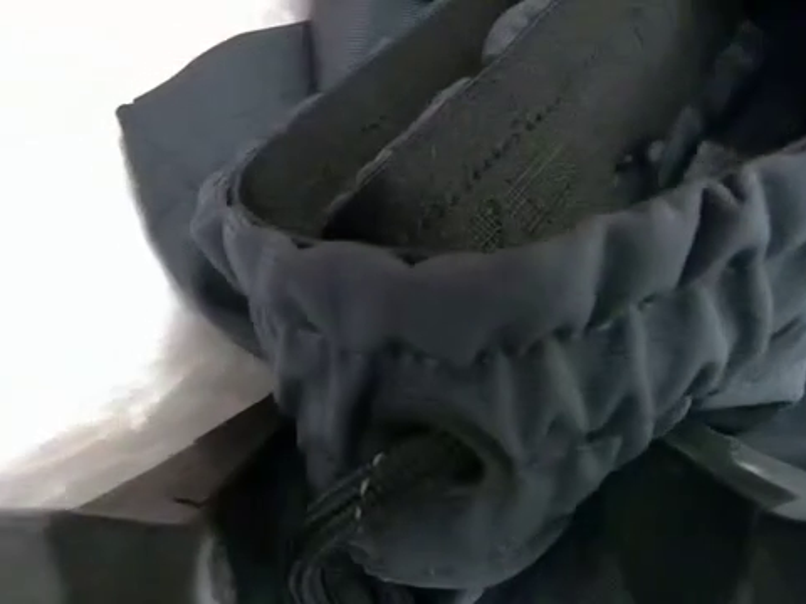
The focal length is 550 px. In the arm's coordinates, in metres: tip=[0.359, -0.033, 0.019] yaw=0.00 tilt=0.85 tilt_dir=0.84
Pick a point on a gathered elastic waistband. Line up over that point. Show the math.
Gathered elastic waistband: pixel (523, 319)
Going straight down, the gripper lands at: (442, 402)
Gap right in the picture ≈ -0.025 m (measured in the arm's xy plane; from this camera angle, the point appears right of the landing spot)
Gap up in the picture ≈ 0.006 m
Picture right, in the arm's axes = (cos(yaw), sin(yaw)) = (cos(0.00), sin(0.00)) = (1.000, 0.000)
Picture up, in the arm's axes = (-sin(yaw), cos(yaw)) = (0.000, 1.000)
Move = gap right * picture right + gap up * picture up = -0.025 * (1.000, 0.000) + 0.006 * (0.000, 1.000) = (-0.025, 0.006) m
New position = tip + move = (0.359, -0.033) + (-0.025, 0.006) = (0.334, -0.027) m
Distance to move = sqrt((-0.025)^2 + 0.006^2) = 0.026 m
Lined up already (within 0.02 m)? 0.026 >= 0.02, so no
